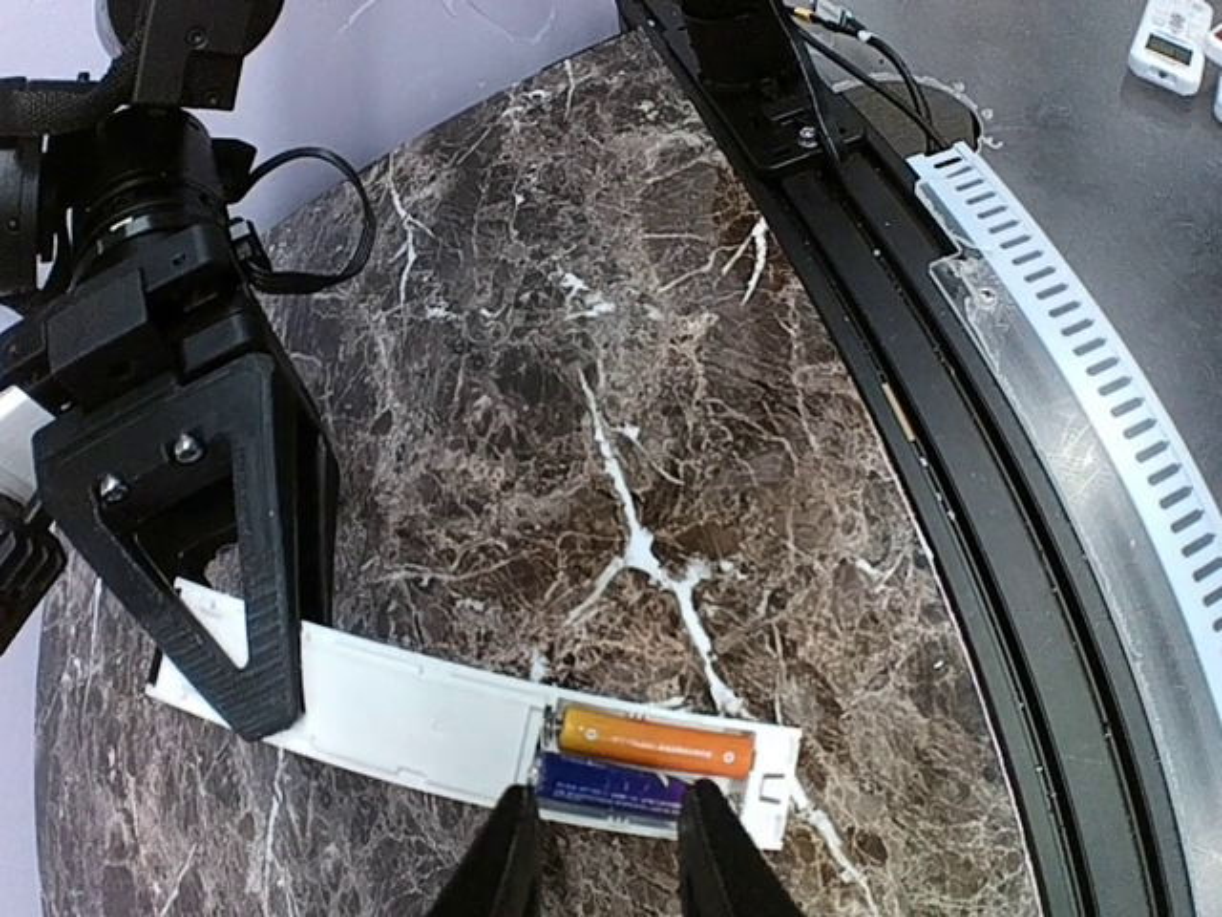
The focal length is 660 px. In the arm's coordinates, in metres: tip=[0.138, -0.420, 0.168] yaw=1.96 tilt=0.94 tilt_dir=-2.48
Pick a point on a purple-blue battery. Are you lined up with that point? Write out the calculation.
Purple-blue battery: at (575, 782)
Where the gripper would land if lowered straight down: (677, 796)
Offset right in the image ≈ -0.019 m
Offset up in the image ≈ 0.004 m
Image right, in the arm's axes = (cos(yaw), sin(yaw)) = (cos(1.96), sin(1.96)) = (-0.379, 0.925)
Image up, in the arm's axes = (-sin(yaw), cos(yaw)) = (-0.925, -0.379)
Move = offset right × image right + offset up × image up = -0.019 × (-0.379, 0.925) + 0.004 × (-0.925, -0.379) = (0.004, -0.019) m
Goal = tip + move = (0.138, -0.420) + (0.004, -0.019) = (0.142, -0.439) m
Distance to move = √(0.004² + (-0.019)²) = 0.019 m
Lined up (within 0.02 m)? 0.019 < 0.02, so yes
